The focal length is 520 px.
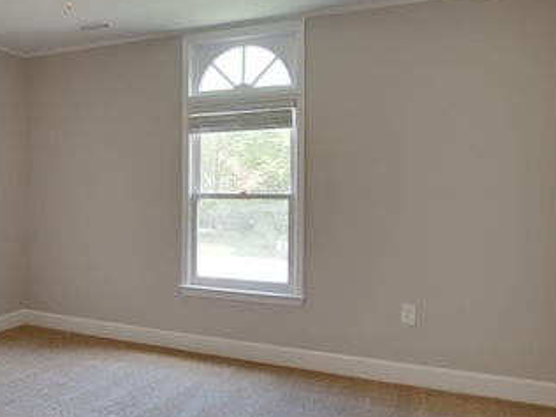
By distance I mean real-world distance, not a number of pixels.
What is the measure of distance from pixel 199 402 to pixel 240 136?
6.40 ft

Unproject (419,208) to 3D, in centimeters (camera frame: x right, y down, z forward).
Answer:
(88, -1, 362)

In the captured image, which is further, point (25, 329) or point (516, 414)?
point (25, 329)

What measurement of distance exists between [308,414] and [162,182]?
2.05 m

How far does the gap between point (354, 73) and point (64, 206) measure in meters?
2.68

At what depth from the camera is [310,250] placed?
150 inches

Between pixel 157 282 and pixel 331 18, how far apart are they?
2.40 metres

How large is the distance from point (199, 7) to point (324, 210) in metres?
1.65

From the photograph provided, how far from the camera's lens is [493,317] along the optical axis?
139 inches

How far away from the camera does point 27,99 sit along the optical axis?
176 inches

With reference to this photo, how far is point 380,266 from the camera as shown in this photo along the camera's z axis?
12.1 feet

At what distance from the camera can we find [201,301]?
160 inches

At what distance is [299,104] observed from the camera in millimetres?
3796

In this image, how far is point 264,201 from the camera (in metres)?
3.95

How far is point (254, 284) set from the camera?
3.98 meters

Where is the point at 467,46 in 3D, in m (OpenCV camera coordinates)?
(1.14, -1.02, 3.52)

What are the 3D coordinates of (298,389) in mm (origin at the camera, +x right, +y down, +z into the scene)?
(101, 1157, 3436)

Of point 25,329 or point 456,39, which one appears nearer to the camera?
point 456,39

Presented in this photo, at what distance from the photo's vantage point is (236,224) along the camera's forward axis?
404 centimetres

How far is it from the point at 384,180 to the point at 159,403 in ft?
6.71
